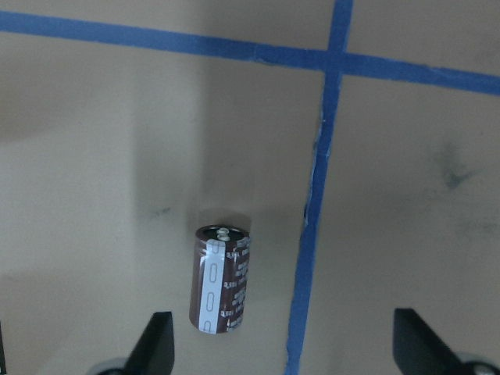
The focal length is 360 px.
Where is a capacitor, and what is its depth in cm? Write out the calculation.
Pixel: (223, 245)
Edges: (215, 333), (223, 225)
Apparent size = sqrt((223 - 215)**2 + (333 - 225)**2) = 108 px
Actual size ~ 5.7 cm
Distance from the camera = focal length * actual size / apparent size = 360 * 5.7 / 108 = 19.0 cm
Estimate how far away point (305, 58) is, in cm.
18.9
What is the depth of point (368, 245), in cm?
21.3
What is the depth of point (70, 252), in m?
0.208
